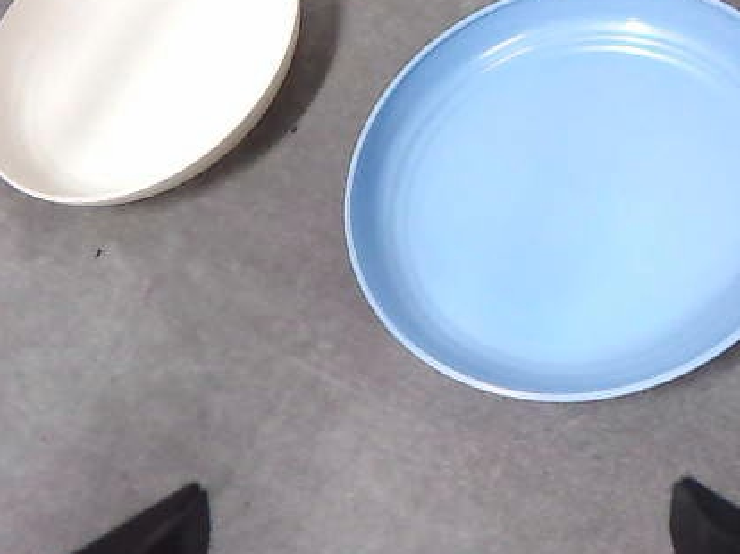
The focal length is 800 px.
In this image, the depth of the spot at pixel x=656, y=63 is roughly 36.2 cm.
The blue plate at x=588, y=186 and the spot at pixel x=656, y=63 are 6.7 cm apart.
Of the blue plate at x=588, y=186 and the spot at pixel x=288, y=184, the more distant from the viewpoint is the spot at pixel x=288, y=184.
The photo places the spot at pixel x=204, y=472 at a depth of 36.7 cm.
